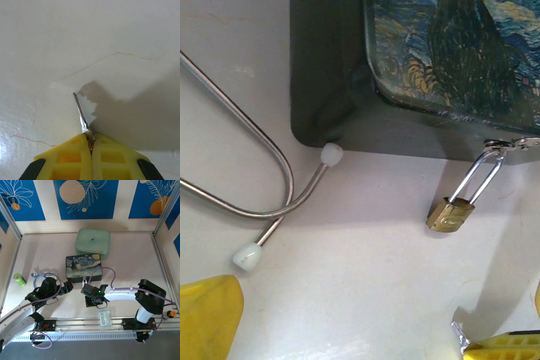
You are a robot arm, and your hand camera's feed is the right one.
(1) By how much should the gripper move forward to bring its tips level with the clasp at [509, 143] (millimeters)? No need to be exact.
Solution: 104
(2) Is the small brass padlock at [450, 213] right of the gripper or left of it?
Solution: right
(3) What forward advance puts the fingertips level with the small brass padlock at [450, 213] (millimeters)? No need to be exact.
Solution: 112
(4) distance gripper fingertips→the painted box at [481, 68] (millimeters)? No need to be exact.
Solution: 113
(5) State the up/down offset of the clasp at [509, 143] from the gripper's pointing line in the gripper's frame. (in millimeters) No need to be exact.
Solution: up: 13
